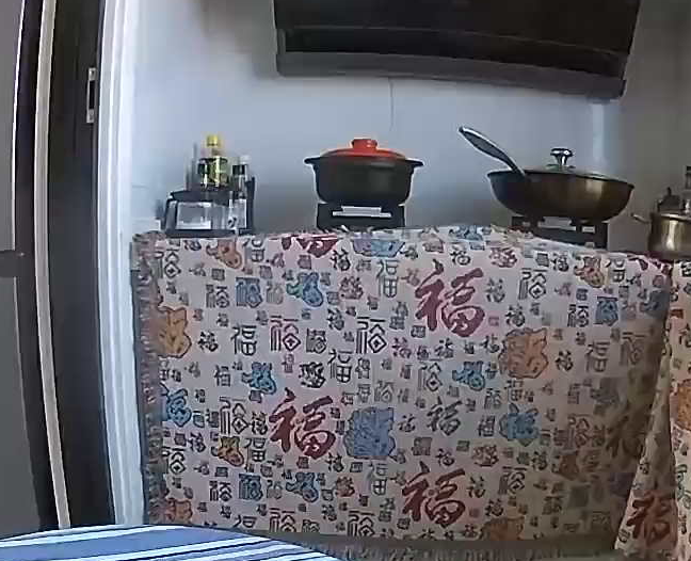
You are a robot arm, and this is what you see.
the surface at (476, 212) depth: 1721 mm
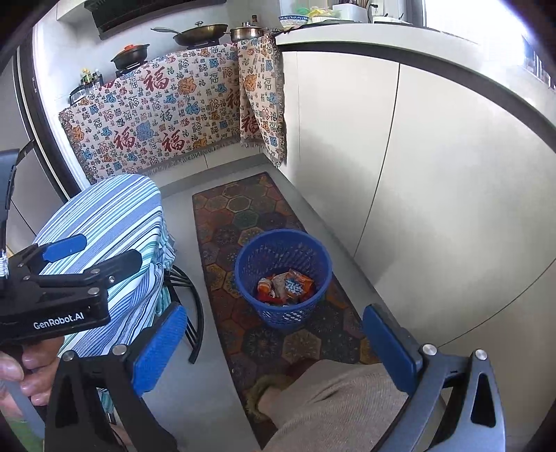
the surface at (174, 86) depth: 737 mm
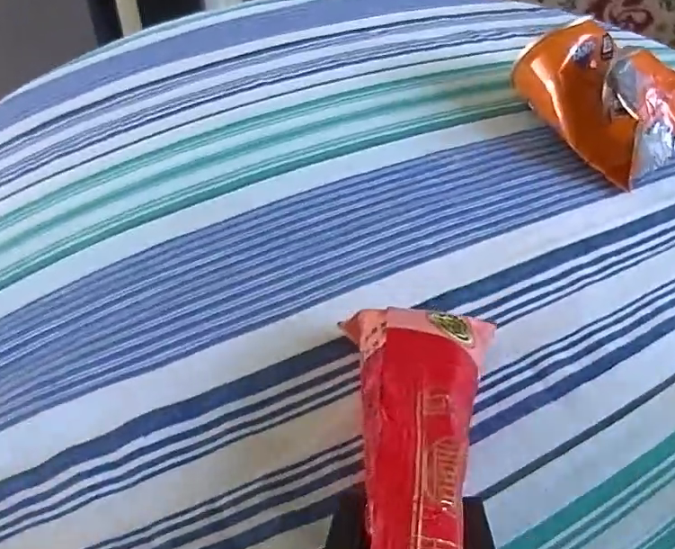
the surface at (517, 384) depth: 132 mm
